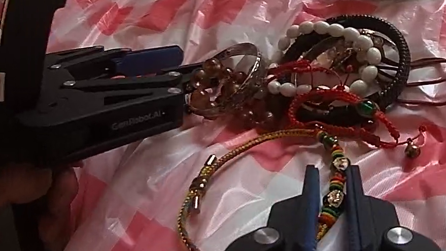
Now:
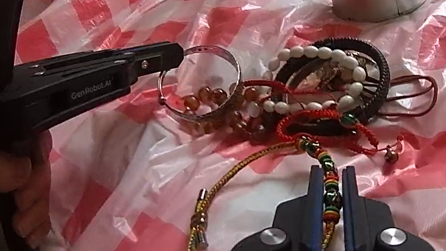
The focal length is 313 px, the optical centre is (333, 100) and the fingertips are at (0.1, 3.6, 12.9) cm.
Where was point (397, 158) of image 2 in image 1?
[418, 153]
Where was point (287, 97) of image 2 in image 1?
[296, 78]
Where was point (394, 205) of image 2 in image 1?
[419, 209]
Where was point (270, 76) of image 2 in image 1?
[279, 57]
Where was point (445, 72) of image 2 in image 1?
out of view
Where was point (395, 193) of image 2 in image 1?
[419, 194]
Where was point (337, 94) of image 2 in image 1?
[351, 77]
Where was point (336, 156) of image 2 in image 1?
[351, 150]
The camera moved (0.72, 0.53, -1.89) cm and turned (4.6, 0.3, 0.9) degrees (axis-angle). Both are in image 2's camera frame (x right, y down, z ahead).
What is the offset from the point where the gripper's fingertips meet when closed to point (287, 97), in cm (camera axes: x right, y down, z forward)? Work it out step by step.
Match in image 1: (296, 78)
Lens distortion: small
With the camera's turn undone = (296, 78) rotated by (-4.6, -0.3, -0.9) degrees = (294, 104)
Shift in x = 294 - 287 = 7 px, too small to triangulate
Depth ≈ 20.3 cm
Right of the camera = (x - centre x) × depth / focal length = (287 - 333) × 20.3 / 313 = -3.0 cm
Down from the camera = (y - centre y) × depth / focal length = (97 - 100) × 20.3 / 313 = -0.2 cm
From the fingertips = (right, down, depth) - fingertips = (-3.0, -0.2, 20.3) - (0.1, 3.6, 12.9) = (-3.1, -3.8, 7.4) cm
Would the fingertips close on that exact spot? no
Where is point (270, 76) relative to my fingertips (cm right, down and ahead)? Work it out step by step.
Match in image 1: (279, 57)
Lens distortion: small
With the camera's turn undone = (279, 57) rotated by (-4.6, -0.3, -0.9) degrees = (277, 83)
Shift in x = 277 - 270 = 7 px, too small to triangulate
Depth ≈ 23.1 cm
Right of the camera = (x - centre x) × depth / focal length = (270 - 333) × 23.1 / 313 = -4.6 cm
Down from the camera = (y - centre y) × depth / focal length = (76 - 100) × 23.1 / 313 = -1.8 cm
From the fingertips = (right, down, depth) - fingertips = (-4.6, -1.8, 23.1) - (0.1, 3.6, 12.9) = (-4.7, -5.4, 10.2) cm
Would the fingertips close on that exact spot? no
